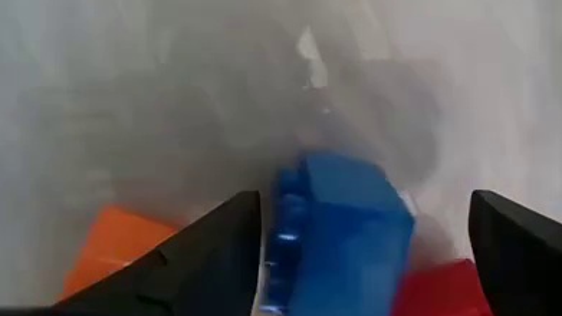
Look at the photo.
farther one between the spot at [521, 114] and the spot at [490, 265]: spot at [521, 114]
the spot at [131, 206] distance from viewpoint (m): 0.111
extra depth of the spot at [441, 203] over the spot at [315, 239] (m): 0.030
lens-to-spot at [351, 167] distance (m): 0.109
sensor-to-spot at [204, 101] distance (m): 0.106
3D distance between the spot at [351, 167] and the spot at [131, 206] (m): 0.052
